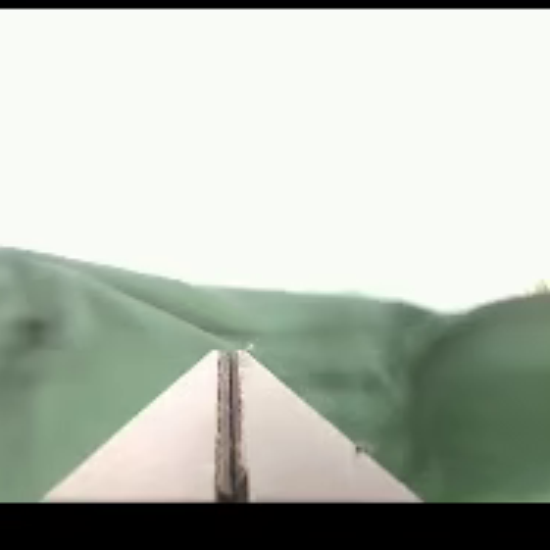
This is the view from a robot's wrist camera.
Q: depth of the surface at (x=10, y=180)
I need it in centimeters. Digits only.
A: 36.1
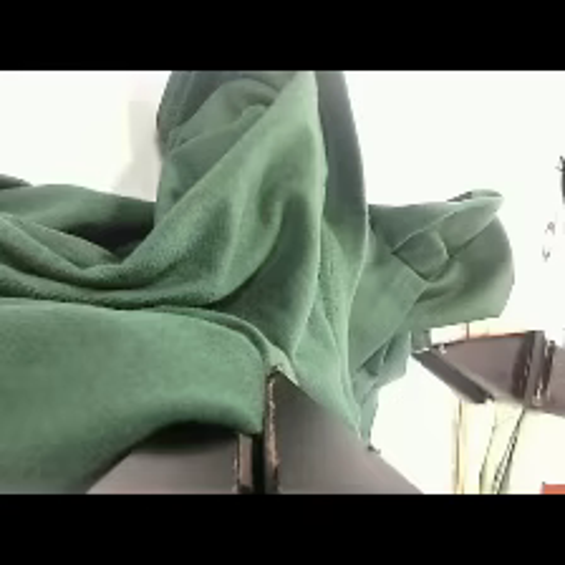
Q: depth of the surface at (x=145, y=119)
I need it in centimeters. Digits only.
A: 26.8
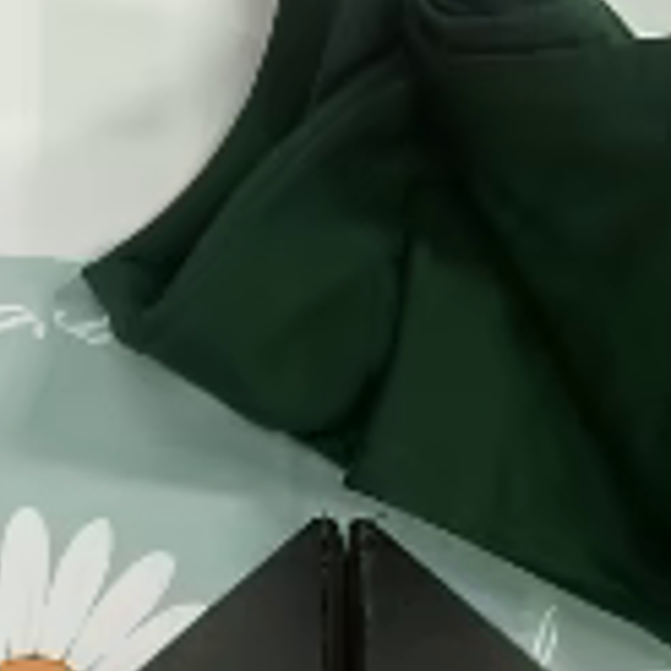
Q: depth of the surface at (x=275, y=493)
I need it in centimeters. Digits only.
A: 40.0
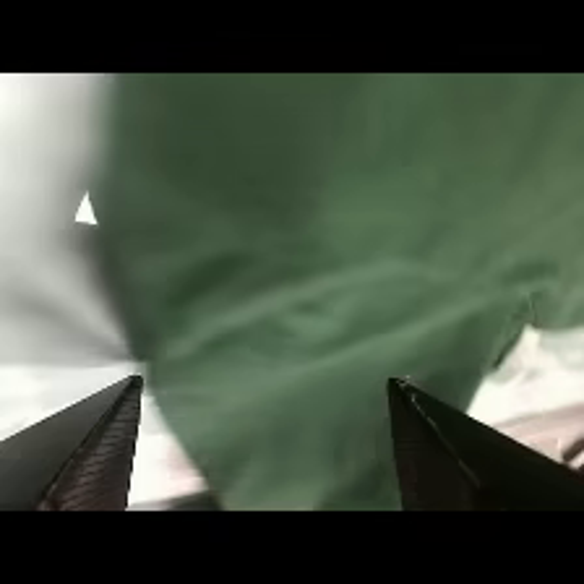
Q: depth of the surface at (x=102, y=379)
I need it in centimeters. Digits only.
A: 23.7
